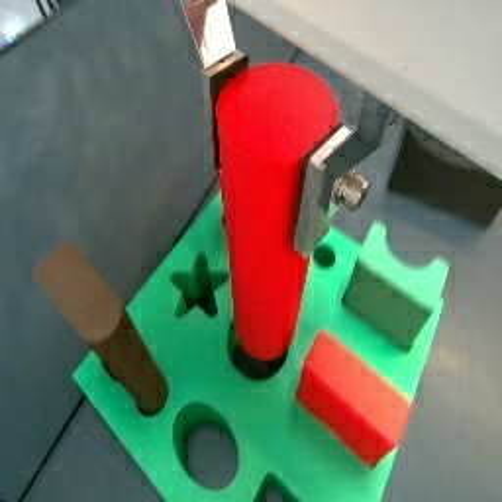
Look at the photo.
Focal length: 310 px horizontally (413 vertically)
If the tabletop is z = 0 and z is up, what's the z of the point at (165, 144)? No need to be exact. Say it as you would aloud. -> fifty-nine millimetres
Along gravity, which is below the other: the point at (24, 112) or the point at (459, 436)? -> the point at (459, 436)
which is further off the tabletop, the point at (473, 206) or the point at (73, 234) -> the point at (73, 234)
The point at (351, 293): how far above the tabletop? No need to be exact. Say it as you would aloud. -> sixty-eight millimetres
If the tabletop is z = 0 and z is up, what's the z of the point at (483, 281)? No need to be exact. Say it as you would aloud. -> zero millimetres
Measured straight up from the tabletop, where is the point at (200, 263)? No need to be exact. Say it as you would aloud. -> forty millimetres
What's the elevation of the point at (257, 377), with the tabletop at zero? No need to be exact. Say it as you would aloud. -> thirty-nine millimetres
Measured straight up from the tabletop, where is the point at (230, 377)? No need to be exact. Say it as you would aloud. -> fifty-one millimetres
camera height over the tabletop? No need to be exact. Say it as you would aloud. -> two hundred ninety-four millimetres
